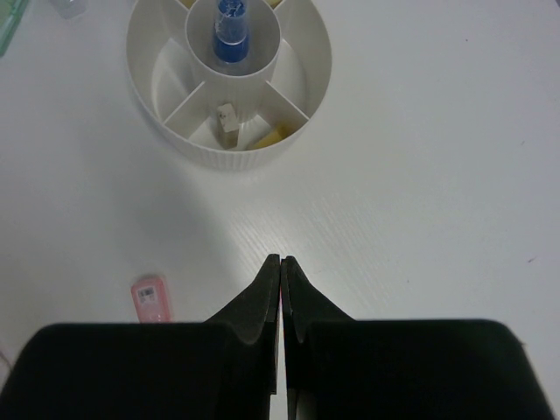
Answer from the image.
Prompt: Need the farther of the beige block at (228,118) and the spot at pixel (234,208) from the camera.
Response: the spot at pixel (234,208)

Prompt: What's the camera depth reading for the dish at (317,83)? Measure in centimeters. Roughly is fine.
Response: around 29 cm

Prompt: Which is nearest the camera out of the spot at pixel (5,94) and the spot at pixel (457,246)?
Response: the spot at pixel (5,94)

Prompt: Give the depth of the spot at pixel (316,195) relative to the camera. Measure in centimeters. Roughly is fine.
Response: around 34 cm

